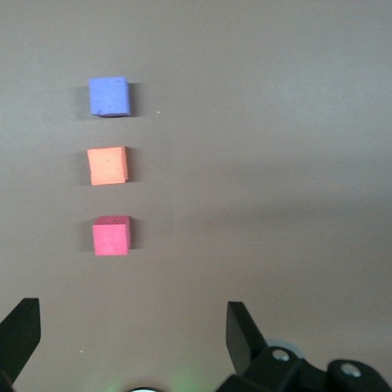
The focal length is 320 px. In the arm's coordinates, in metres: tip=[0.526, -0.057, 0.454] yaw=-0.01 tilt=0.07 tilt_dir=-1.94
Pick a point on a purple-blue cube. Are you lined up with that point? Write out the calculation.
Purple-blue cube: pixel (109, 98)
Going straight down, the gripper lands at: (154, 195)
Offset right in the image ≈ -0.071 m
Offset up in the image ≈ 0.174 m
Image right, in the arm's axes = (cos(yaw), sin(yaw)) = (cos(-0.01), sin(-0.01)) = (1.000, -0.010)
Image up, in the arm's axes = (-sin(yaw), cos(yaw)) = (0.010, 1.000)
Move = offset right · image right + offset up · image up = -0.071 · (1.000, -0.010) + 0.174 · (0.010, 1.000) = (-0.069, 0.175) m
New position = tip + move = (0.526, -0.057) + (-0.069, 0.175) = (0.457, 0.118) m
Distance to move = √((-0.069)² + 0.175²) = 0.188 m
Lined up (within 0.02 m)? 0.188 ≥ 0.02, so no
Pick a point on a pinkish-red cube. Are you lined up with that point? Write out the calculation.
Pinkish-red cube: pixel (112, 236)
Going straight down, the gripper lands at: (154, 195)
Offset right in the image ≈ -0.077 m
Offset up in the image ≈ -0.067 m
Image right, in the arm's axes = (cos(yaw), sin(yaw)) = (cos(-0.01), sin(-0.01)) = (1.000, -0.010)
Image up, in the arm's axes = (-sin(yaw), cos(yaw)) = (0.010, 1.000)
Move = offset right · image right + offset up · image up = -0.077 · (1.000, -0.010) + (-0.067) · (0.010, 1.000) = (-0.078, -0.066) m
New position = tip + move = (0.526, -0.057) + (-0.078, -0.066) = (0.448, -0.123) m
Distance to move = √((-0.078)² + (-0.066)²) = 0.102 m
Lined up (within 0.02 m)? 0.102 ≥ 0.02, so no
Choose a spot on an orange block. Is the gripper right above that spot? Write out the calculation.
Orange block: pixel (108, 165)
Going straight down, the gripper lands at: (154, 195)
Offset right in the image ≈ -0.079 m
Offset up in the image ≈ 0.061 m
Image right, in the arm's axes = (cos(yaw), sin(yaw)) = (cos(-0.01), sin(-0.01)) = (1.000, -0.010)
Image up, in the arm's axes = (-sin(yaw), cos(yaw)) = (0.010, 1.000)
Move = offset right · image right + offset up · image up = -0.079 · (1.000, -0.010) + 0.061 · (0.010, 1.000) = (-0.078, 0.062) m
New position = tip + move = (0.526, -0.057) + (-0.078, 0.062) = (0.448, 0.005) m
Distance to move = √((-0.078)² + 0.062²) = 0.100 m
Lined up (within 0.02 m)? 0.100 ≥ 0.02, so no
